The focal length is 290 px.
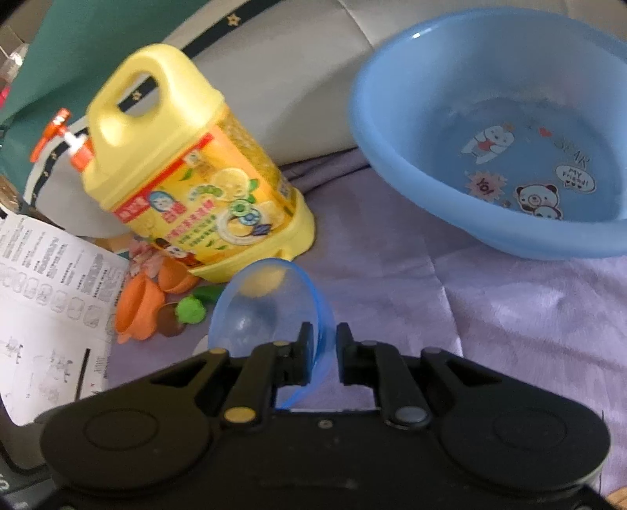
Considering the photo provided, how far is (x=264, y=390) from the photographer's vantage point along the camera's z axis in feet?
0.21

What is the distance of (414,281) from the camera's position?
0.686ft

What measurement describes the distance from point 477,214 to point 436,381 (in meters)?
0.07

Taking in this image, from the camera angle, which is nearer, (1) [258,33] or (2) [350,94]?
(2) [350,94]

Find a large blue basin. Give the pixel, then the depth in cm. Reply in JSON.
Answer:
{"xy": [510, 130], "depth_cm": 22.4}

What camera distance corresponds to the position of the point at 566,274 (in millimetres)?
151

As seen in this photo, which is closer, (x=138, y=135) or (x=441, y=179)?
(x=138, y=135)

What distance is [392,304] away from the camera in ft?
0.69

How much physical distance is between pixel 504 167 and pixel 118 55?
45.5 centimetres

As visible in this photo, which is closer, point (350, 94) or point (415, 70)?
point (350, 94)

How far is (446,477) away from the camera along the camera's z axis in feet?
0.12

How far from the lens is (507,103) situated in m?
0.23

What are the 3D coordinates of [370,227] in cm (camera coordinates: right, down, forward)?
(4.1, -2.8, 25.6)

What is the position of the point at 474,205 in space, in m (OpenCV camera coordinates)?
(0.065, -0.023, 0.113)

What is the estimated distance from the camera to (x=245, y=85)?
10.70 inches

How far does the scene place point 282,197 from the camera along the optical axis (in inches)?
9.43

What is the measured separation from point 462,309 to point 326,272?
0.12 metres

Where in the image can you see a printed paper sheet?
[47, 298]

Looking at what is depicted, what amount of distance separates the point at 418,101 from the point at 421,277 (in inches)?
6.43
